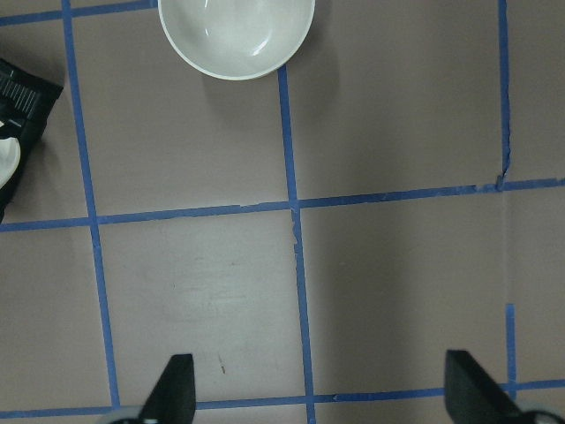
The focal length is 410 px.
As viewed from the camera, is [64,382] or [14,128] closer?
[14,128]

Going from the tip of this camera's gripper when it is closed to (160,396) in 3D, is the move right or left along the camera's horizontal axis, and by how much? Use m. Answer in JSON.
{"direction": "left", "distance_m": 0.048}

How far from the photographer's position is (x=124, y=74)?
1.552 feet

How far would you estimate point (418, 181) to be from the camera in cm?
47.3

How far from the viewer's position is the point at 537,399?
49.4cm

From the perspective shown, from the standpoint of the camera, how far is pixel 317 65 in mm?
465

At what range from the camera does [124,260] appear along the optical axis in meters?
0.49

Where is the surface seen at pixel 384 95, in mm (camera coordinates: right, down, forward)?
(113, -134, 465)

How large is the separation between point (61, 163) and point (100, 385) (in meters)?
0.28

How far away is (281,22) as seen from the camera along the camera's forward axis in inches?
17.97

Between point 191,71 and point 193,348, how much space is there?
1.085 feet

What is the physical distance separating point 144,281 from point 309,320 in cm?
20.5

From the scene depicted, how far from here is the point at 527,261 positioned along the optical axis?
477 mm

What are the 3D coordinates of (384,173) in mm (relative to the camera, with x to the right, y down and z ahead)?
(115, -46, 473)

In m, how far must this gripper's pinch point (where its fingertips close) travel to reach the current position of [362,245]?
0.33

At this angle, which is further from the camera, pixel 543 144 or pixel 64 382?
pixel 64 382

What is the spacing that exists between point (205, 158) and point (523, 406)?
1.596 ft

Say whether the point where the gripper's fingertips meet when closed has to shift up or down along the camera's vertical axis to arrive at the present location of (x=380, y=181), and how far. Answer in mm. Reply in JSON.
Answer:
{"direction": "up", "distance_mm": 95}

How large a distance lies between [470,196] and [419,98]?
0.417ft

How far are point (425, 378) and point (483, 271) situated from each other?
147 millimetres

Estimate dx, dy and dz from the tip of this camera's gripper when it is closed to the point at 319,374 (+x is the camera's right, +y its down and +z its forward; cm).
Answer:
(2.9, 13.8, 34.0)

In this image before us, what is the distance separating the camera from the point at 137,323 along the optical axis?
0.50 metres

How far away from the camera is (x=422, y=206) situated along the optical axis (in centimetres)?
47.5

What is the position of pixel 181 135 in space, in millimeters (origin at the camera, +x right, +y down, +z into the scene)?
(-121, -91, 478)
